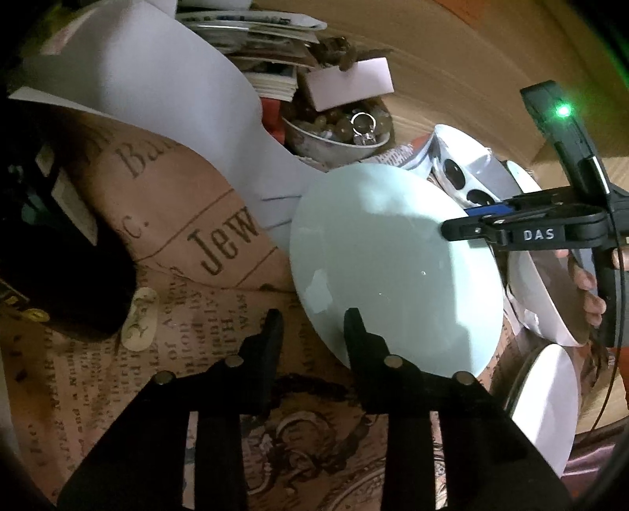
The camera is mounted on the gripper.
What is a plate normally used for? A plate is normally used for serving or holding food.
Range to pixel (x=334, y=377)? Report lengths in inches. A rough figure will do. Tell me briefly. Somewhere near 5 in.
How far does the camera sit from pixel (x=359, y=233)? Report lengths in inches. A rough figure will do. Tell me briefly. Depth: 7 in.
From the camera's point of view, which is nearer: pixel (x=398, y=64) or pixel (x=214, y=350)? Tell me briefly. Going with pixel (x=214, y=350).
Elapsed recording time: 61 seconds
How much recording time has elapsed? 61 seconds
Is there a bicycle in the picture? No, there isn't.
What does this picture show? A cluttered tabletop covered with old-newspaper-style printed paper, with a pale plate, bowls, a dark bottle-like object and black gripper jaws in view.
Is it the case that the curled white sheet @ (x=157, y=98) is closer to the camera than the pale green plate @ (x=397, y=267)? Reply YES or NO. YES
